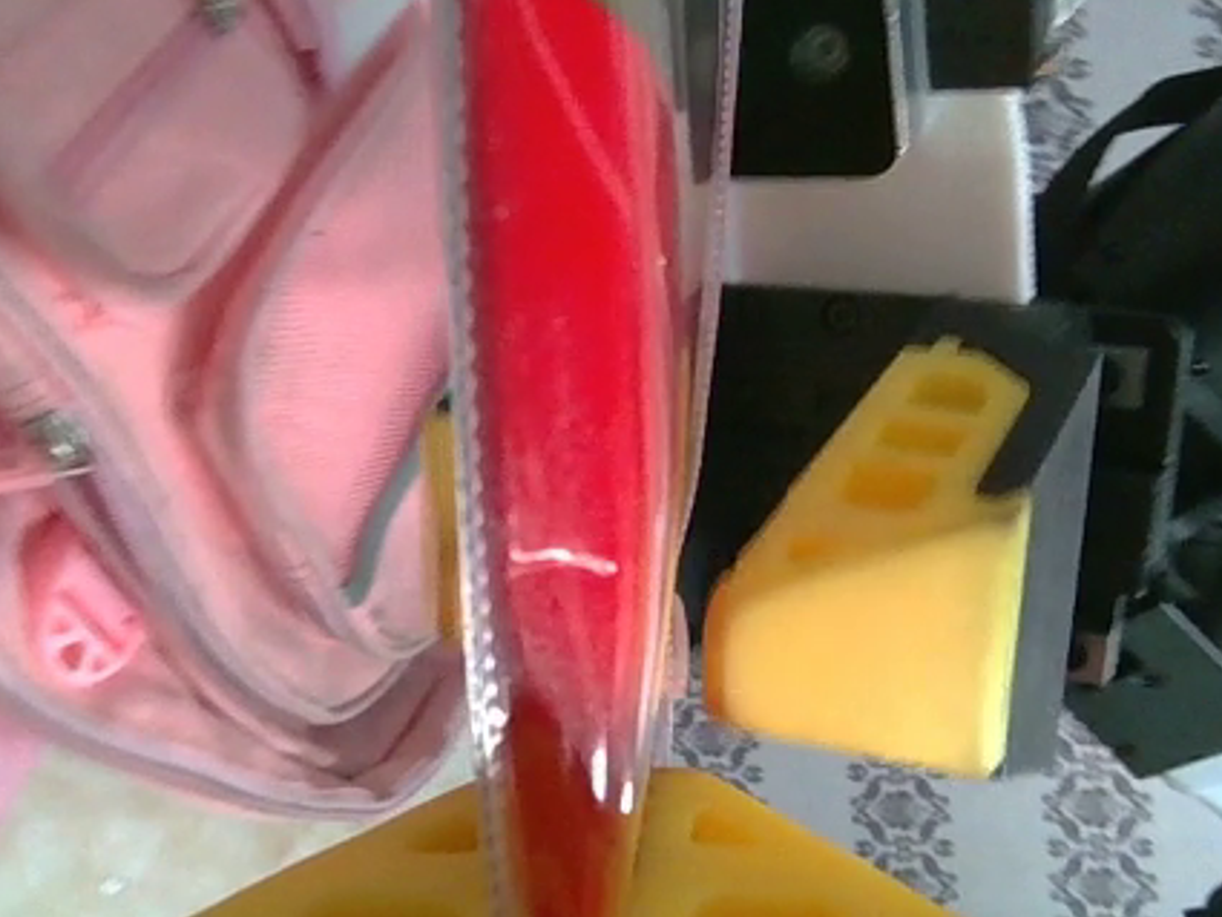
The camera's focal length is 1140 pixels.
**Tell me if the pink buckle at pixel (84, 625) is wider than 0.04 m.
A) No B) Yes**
A

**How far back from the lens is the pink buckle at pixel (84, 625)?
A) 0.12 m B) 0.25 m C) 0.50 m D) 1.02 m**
B

